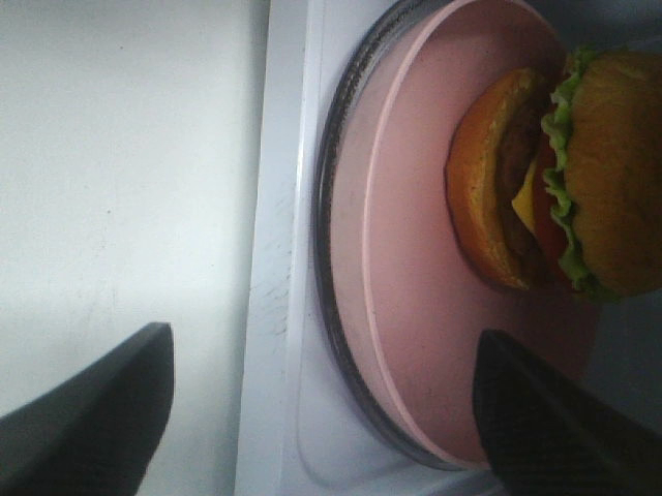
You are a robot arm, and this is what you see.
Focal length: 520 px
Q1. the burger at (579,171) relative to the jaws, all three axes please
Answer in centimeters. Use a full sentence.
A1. Seen from the gripper's frame, the fingertips reach the burger at (579,171) by moving 9.4 cm right, 2.3 cm up and 8.6 cm forward.

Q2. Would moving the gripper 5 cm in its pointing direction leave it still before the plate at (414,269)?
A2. Yes.

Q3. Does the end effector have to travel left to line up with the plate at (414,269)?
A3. No.

